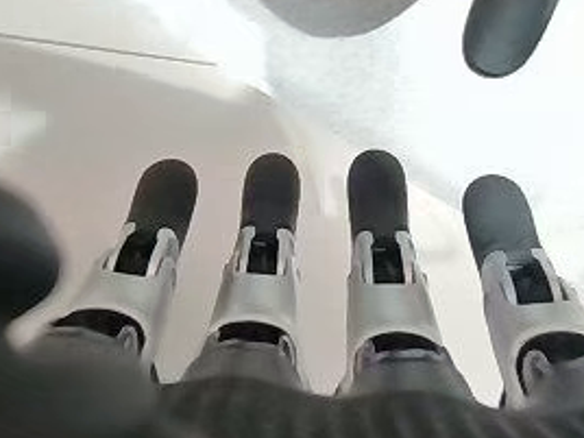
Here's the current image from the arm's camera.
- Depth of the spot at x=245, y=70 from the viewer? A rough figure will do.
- ~23 inches
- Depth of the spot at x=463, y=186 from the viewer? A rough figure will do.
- ~23 inches
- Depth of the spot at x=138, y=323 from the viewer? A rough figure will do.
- ~4 inches
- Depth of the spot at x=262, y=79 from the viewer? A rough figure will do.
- ~23 inches
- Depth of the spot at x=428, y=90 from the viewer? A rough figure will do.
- ~22 inches
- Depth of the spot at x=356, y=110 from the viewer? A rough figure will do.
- ~23 inches
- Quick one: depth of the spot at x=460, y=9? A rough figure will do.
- ~22 inches
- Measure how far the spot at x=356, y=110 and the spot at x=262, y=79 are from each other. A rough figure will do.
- ~4 inches
